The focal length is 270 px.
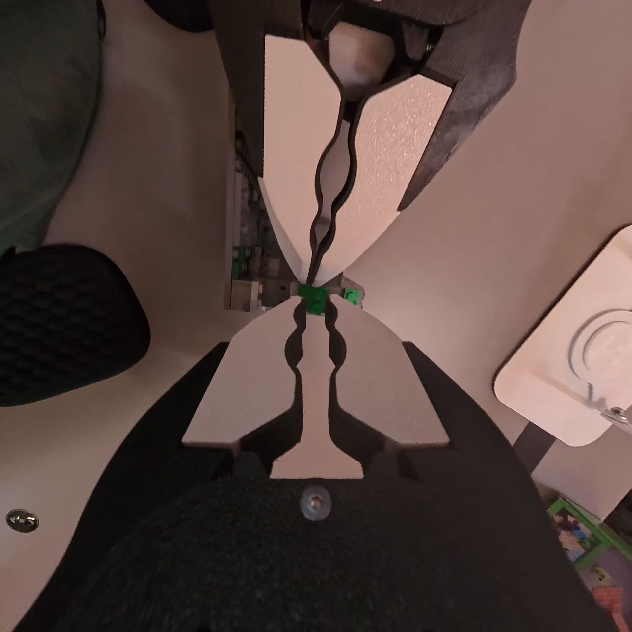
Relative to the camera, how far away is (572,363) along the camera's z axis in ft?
0.957

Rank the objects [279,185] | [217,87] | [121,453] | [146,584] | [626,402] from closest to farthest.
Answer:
[146,584] → [121,453] → [279,185] → [217,87] → [626,402]

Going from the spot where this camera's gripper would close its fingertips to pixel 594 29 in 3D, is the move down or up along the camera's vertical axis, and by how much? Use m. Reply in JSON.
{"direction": "up", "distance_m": 0.232}

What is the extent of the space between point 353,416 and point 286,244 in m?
0.085

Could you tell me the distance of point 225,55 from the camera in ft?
0.278

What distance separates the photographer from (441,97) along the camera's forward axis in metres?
0.087

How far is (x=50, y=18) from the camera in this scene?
16.6cm

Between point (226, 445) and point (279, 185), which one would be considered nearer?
point (226, 445)

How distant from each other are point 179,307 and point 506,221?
1.083ft

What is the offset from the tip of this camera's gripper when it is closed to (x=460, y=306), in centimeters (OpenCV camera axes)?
(15.1, -0.2, 13.3)

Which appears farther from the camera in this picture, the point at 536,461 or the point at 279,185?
the point at 536,461

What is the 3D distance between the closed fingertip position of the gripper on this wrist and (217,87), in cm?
21.1

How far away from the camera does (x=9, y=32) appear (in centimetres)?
15.2

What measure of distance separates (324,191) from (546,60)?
8.54 inches

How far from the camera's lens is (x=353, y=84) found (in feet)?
0.350

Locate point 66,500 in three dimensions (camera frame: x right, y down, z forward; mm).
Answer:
(-289, 214, 308)

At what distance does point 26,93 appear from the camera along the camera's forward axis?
0.166m

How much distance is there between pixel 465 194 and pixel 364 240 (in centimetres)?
19.5

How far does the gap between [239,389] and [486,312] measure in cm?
28.8

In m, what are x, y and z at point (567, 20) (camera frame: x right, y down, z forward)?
(0.209, -0.245, 0.220)

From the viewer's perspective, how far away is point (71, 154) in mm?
200

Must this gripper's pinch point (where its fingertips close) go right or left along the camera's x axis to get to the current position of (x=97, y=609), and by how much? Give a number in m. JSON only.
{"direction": "left", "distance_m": 0.031}

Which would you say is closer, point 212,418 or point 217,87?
point 212,418

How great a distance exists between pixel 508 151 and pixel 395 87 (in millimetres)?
229

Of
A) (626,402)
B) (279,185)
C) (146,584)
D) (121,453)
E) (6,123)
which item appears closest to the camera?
(146,584)

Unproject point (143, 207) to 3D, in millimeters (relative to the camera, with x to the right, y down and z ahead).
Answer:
(-154, -97, 237)

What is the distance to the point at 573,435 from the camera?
321mm
